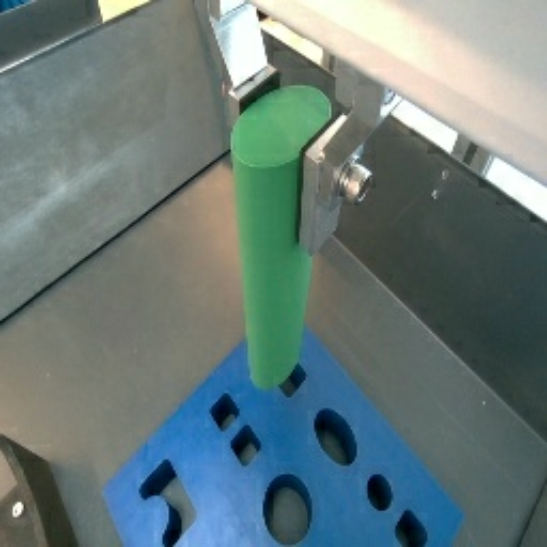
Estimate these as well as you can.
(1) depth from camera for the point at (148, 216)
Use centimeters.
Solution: 51.9 centimeters
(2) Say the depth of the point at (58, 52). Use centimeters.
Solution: 43.6 centimeters
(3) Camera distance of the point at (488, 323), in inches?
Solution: 14.5 inches
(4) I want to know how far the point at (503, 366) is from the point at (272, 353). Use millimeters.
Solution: 322 millimeters
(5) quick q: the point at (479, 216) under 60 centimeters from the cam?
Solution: yes
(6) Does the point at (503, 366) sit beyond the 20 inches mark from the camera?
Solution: no
